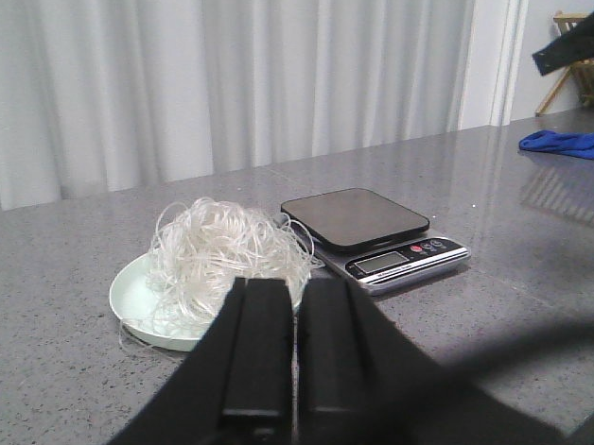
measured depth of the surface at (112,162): 730 millimetres.
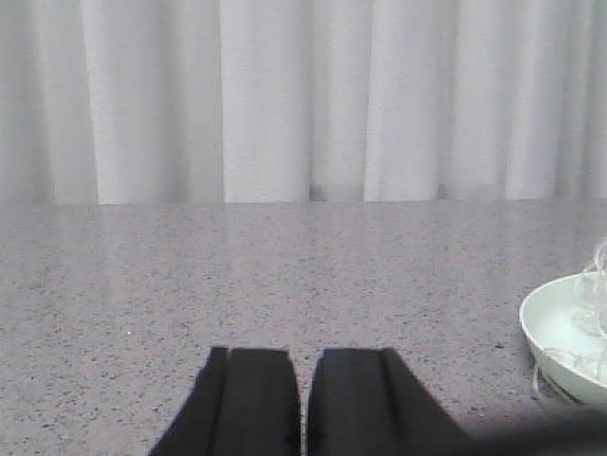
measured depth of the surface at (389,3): 675 millimetres.
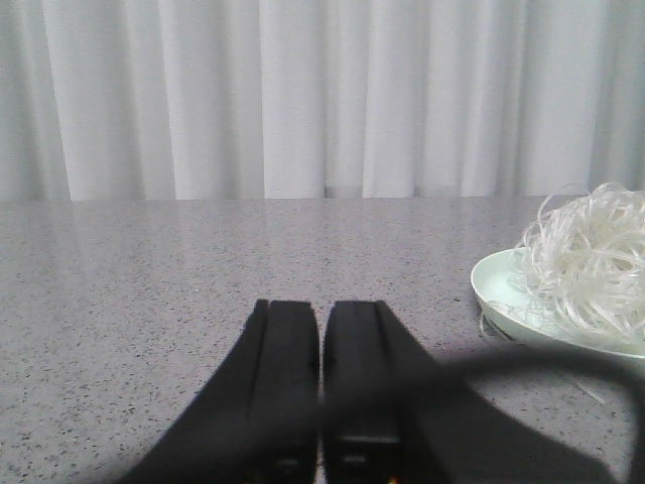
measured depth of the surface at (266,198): 744 millimetres.
